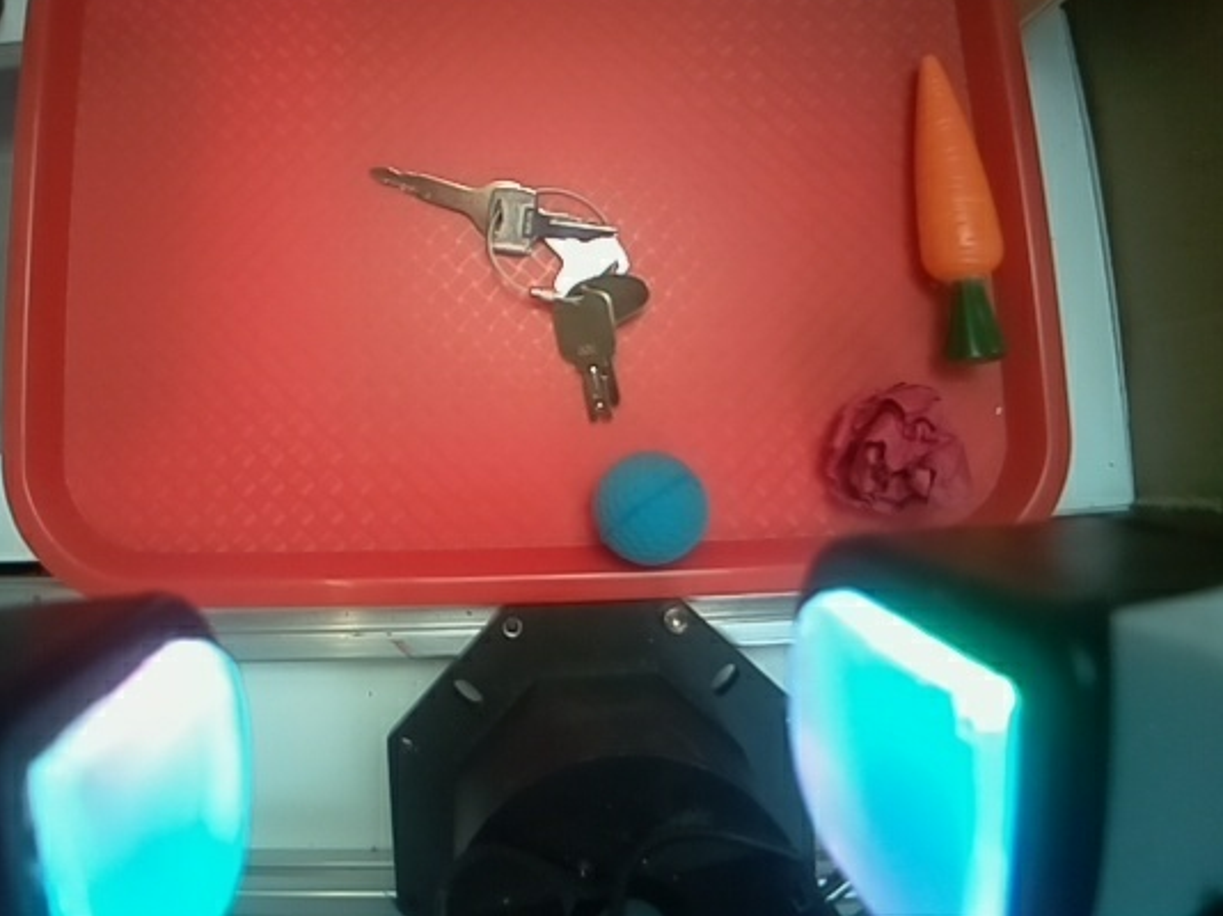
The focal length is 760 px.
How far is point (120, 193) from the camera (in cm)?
30.5
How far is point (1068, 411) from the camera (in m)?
0.277
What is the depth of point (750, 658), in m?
0.284
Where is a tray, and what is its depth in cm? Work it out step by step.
Location: (289, 24)
Endpoints: (10, 244), (1042, 210)
Apparent size = √((1042 − 10)² + (244 − 210)²) = 1033 px
Actual size ≈ 40.5 cm
Distance from the camera = focal length × actual size ÷ apparent size = 760 × 40.5 ÷ 1033 = 29.8 cm
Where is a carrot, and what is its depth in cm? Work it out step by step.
Location: (953, 207)
Endpoints: (915, 216), (993, 205)
Apparent size = √((993 − 915)² + (216 − 205)²) = 79 px
Actual size ≈ 2.8 cm
Distance from the camera = focal length × actual size ÷ apparent size = 760 × 2.8 ÷ 79 = 26.9 cm
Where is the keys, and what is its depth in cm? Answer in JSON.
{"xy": [543, 269], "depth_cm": 30.0}
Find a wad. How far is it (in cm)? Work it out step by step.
Location: (896, 452)
Endpoints: (823, 451), (965, 451)
Apparent size = 965 − 823 = 142 px
Actual size ≈ 4.8 cm
Distance from the camera = focal length × actual size ÷ apparent size = 760 × 4.8 ÷ 142 = 25.7 cm
